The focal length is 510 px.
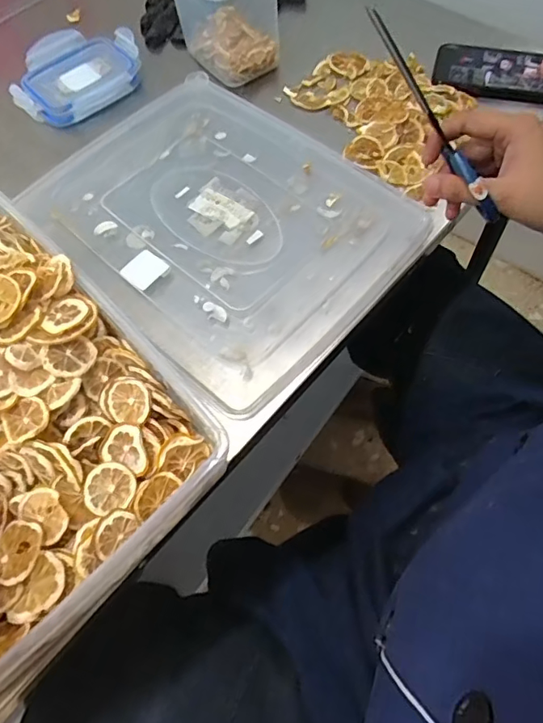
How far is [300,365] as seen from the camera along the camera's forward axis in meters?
0.44

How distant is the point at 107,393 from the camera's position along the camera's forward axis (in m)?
0.40

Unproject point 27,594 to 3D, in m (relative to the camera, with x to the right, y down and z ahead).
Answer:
(-0.158, 0.150, 0.349)

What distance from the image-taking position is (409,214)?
0.49 meters

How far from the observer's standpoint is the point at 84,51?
2.035 feet

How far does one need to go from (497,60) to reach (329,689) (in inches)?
26.65

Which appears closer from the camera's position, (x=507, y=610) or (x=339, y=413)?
(x=507, y=610)

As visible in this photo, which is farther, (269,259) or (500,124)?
(269,259)

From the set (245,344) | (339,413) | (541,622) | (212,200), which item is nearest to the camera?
(541,622)

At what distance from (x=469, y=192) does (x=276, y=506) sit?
853 millimetres

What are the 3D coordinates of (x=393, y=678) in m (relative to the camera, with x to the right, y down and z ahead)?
(0.065, 0.167, 0.280)

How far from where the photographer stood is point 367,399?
1133 millimetres

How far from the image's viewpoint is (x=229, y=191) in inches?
20.36

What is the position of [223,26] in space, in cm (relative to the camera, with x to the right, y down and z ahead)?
(-5.9, -41.4, 60.4)

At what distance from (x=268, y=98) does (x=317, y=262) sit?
0.25 m

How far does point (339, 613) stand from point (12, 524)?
29.1cm

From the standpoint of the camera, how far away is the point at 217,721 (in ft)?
1.45

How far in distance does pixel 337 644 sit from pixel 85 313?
357mm

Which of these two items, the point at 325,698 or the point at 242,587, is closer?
the point at 325,698

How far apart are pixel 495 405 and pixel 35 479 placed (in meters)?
0.43

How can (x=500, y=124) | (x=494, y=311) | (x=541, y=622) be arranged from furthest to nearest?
(x=494, y=311) → (x=500, y=124) → (x=541, y=622)

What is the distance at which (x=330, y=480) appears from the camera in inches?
42.28

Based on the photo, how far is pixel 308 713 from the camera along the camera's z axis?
0.45 meters
